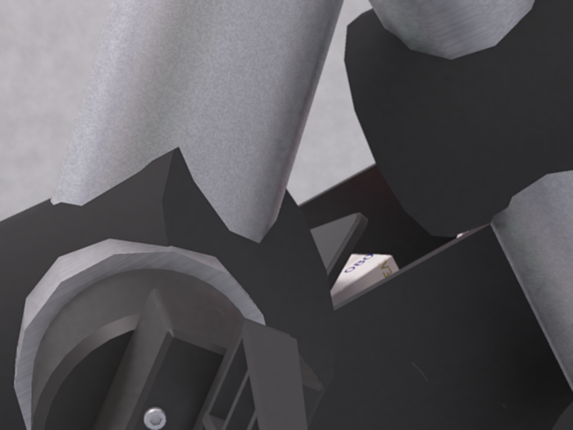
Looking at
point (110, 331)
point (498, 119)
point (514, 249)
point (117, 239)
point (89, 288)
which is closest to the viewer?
point (110, 331)

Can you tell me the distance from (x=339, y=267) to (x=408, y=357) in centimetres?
8.6

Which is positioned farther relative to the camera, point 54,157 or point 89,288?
point 54,157

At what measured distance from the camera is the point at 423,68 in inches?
17.85

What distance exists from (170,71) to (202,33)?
0.63 inches

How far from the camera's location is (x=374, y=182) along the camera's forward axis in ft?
2.76

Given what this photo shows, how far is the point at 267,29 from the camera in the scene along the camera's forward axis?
39.2cm

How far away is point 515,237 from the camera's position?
1.582 feet

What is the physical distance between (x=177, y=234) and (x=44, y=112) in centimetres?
325.7

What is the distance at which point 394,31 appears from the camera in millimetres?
462

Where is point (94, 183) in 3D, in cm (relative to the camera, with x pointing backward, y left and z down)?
(-39.5, 6.3, -1.0)

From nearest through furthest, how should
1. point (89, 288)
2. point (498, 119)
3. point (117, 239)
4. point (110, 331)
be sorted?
point (110, 331) → point (89, 288) → point (117, 239) → point (498, 119)

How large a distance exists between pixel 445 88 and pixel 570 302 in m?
0.10

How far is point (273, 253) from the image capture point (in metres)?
0.42

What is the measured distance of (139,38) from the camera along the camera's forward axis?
39.4 centimetres

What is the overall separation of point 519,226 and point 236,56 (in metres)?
0.15

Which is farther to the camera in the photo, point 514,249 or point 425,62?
point 514,249

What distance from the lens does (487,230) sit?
0.59 m

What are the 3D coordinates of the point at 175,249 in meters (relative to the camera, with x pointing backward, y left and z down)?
(-0.362, 0.033, 0.010)

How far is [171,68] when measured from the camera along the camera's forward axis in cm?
38.8

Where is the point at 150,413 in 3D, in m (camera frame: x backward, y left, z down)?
(-0.262, 0.030, 0.043)

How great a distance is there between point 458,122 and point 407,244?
0.41 m
